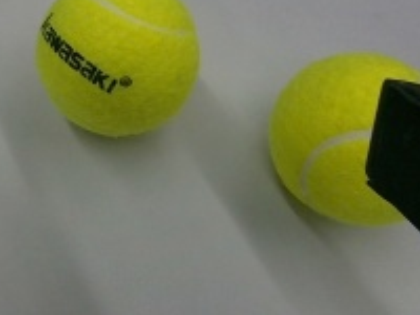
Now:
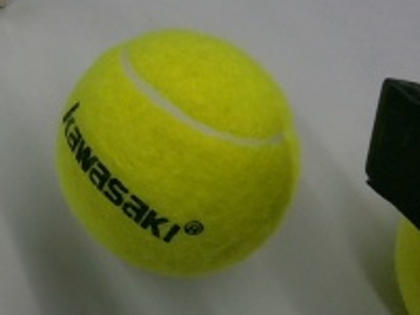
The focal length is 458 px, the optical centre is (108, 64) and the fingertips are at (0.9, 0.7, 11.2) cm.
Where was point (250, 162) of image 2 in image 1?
[161, 41]
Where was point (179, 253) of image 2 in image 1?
[116, 101]
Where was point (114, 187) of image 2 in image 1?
[75, 58]
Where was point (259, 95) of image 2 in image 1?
[170, 4]
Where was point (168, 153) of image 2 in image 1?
[109, 32]
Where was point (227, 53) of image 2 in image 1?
out of view
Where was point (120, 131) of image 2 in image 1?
[79, 22]
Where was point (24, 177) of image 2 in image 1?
[9, 86]
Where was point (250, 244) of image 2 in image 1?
[164, 98]
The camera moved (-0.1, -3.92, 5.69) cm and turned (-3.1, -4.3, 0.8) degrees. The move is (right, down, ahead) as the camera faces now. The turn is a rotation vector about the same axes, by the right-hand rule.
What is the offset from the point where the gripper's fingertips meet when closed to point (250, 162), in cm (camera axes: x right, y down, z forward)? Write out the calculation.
Same point in image 1: (161, 41)
Lens distortion: small
With the camera's turn undone = (161, 41) rotated by (3.1, 4.3, -0.8) degrees = (196, 15)
Disparity in y = 15 - 162 = -147 px
Pixels from centre = 15 - 64 = -49 px
Depth = (focal length * move down - pixels from centre * move ahead) / disparity = (458 * (-3.92) - (-49) * 5.69) / (-147) = (-1795.36 - (-278.81)) / (-147) = -1516.55 / (-147) = 10.3 cm
Right of the camera = (x - centre x) * depth / focal length = (250 - 108) * 10.3 / 458 = 3.2 cm
Down from the camera = (y - centre y) * depth / focal length = (162 - 64) * 10.3 / 458 = 2.2 cm
From the fingertips = (right, down, depth) - fingertips = (3.2, 2.2, 10.3) - (0.9, 0.7, 11.2) = (2.3, 1.5, -0.9) cm
Between the fingers? maybe
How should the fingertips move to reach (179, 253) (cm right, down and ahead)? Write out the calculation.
Same point in image 1: (116, 101)
Lens distortion: small
With the camera's turn undone = (116, 101) rotated by (3.1, 4.3, -0.8) degrees = (151, 76)
Disparity in y = 76 - 253 = -177 px
Pixels from centre = 76 - 64 = 12 px
Depth = (focal length * move down - pixels from centre * move ahead) / disparity = (458 * (-3.92) - 12 * 5.69) / (-177) = (-1795.36 - 68.28) / (-177) = -1863.64 / (-177) = 10.5 cm
Right of the camera = (x - centre x) * depth / focal length = (179 - 108) * 10.5 / 458 = 1.6 cm
Down from the camera = (y - centre y) * depth / focal length = (253 - 64) * 10.5 / 458 = 4.3 cm
From the fingertips = (right, down, depth) - fingertips = (1.6, 4.3, 10.5) - (0.9, 0.7, 11.2) = (0.7, 3.6, -0.7) cm
Between the fingers? no
